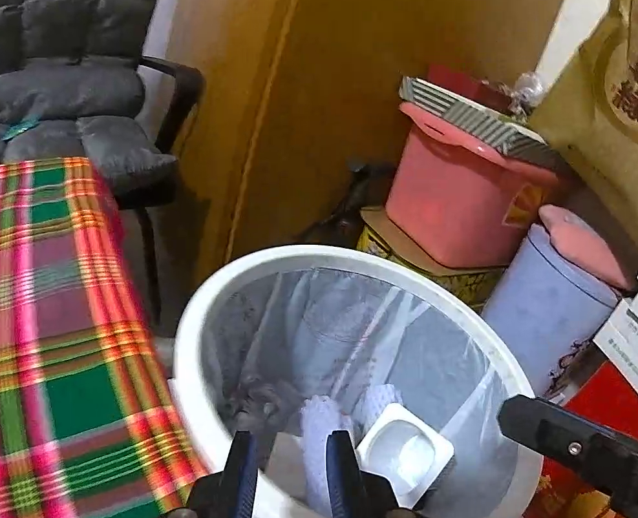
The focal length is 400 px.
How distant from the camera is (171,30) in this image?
0.983 metres

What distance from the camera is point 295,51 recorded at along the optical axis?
0.487m

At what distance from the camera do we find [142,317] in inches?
8.43

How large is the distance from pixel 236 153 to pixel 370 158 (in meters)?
0.224

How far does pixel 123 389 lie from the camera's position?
166 millimetres

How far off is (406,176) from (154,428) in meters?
0.557

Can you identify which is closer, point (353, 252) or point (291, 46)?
point (353, 252)

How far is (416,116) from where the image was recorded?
0.549 m

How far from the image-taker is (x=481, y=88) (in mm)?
522

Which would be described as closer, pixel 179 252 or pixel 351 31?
pixel 351 31

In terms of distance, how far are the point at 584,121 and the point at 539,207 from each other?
19.4cm

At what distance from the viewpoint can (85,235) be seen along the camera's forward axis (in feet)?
0.832

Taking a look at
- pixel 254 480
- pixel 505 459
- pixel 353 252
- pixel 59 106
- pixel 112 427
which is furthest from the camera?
pixel 59 106

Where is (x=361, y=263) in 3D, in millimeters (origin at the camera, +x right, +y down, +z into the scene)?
(34, 4, 324)

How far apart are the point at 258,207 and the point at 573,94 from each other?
500 millimetres

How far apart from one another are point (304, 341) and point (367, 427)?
3.67 inches

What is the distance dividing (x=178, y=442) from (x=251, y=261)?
0.144 meters

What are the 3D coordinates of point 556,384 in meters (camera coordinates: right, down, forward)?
(0.393, 0.184, 0.544)

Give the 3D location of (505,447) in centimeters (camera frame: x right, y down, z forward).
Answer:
(12.9, 12.1, 22.6)

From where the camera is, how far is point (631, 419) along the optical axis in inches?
15.45

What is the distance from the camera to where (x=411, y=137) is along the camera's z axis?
1.981ft

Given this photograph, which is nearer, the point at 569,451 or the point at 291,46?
the point at 569,451

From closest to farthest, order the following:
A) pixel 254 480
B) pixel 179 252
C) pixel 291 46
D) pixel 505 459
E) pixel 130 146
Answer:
pixel 254 480 < pixel 505 459 < pixel 291 46 < pixel 130 146 < pixel 179 252
